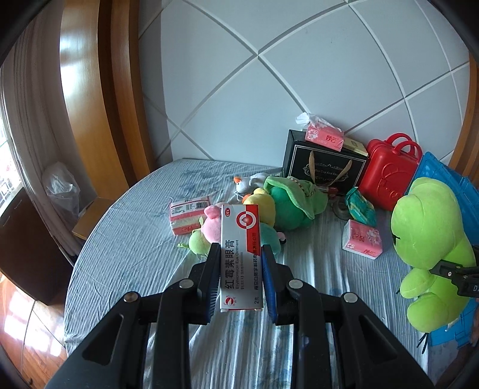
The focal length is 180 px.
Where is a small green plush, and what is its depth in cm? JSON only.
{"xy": [298, 200], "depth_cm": 43.4}
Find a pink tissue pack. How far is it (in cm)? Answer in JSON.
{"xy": [361, 239], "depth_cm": 41.6}
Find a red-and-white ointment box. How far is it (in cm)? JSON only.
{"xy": [242, 276], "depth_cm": 10.7}
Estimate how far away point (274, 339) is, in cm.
29.0
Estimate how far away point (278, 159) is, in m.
0.732
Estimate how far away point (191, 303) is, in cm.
7.3
